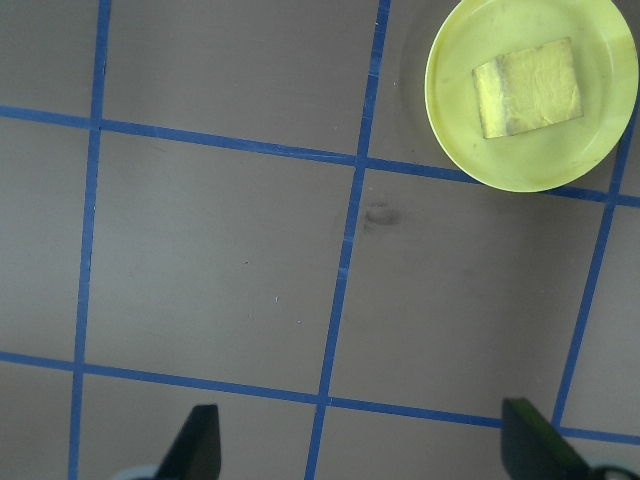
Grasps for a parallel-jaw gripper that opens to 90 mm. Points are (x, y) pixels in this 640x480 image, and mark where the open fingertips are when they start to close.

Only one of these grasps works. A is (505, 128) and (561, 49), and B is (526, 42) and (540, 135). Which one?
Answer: B

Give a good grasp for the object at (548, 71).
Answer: [[504, 44], [540, 138]]

